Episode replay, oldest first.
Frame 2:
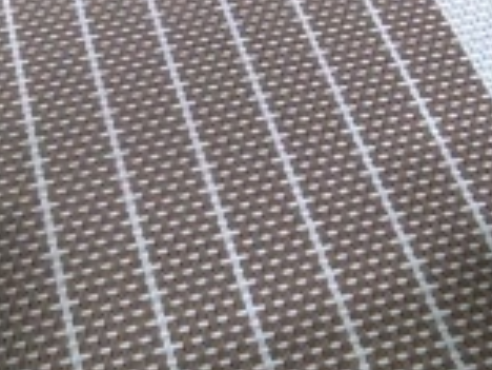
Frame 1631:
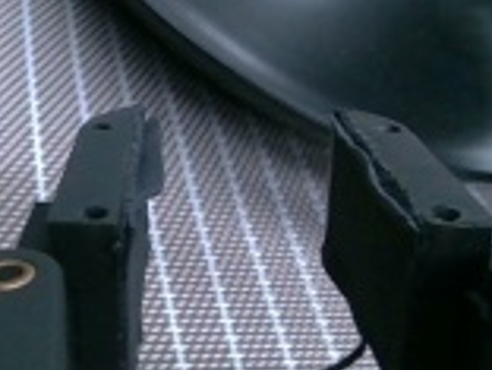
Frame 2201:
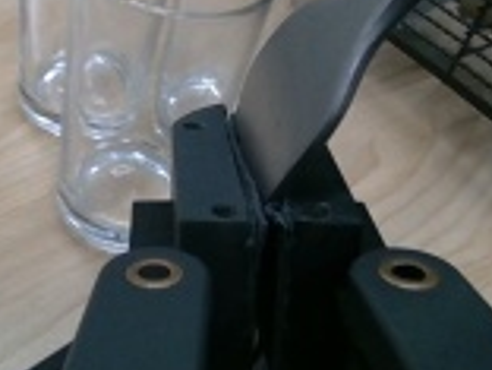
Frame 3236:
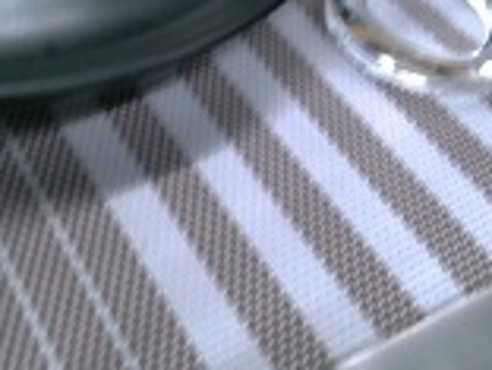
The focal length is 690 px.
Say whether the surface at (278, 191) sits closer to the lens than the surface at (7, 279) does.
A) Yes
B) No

B

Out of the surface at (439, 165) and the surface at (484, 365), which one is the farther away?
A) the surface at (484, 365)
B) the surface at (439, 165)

B

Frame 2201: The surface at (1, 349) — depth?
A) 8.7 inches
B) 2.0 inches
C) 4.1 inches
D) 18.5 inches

A

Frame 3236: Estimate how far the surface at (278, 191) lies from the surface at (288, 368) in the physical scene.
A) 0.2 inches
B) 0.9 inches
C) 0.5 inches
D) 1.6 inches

D

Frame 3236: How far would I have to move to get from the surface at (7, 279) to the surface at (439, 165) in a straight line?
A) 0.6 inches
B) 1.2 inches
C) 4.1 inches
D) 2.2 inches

C

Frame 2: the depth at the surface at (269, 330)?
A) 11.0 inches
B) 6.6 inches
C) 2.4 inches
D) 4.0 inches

D

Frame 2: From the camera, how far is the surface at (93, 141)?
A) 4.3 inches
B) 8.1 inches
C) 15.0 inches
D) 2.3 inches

A

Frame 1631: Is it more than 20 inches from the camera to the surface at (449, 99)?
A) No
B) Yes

A

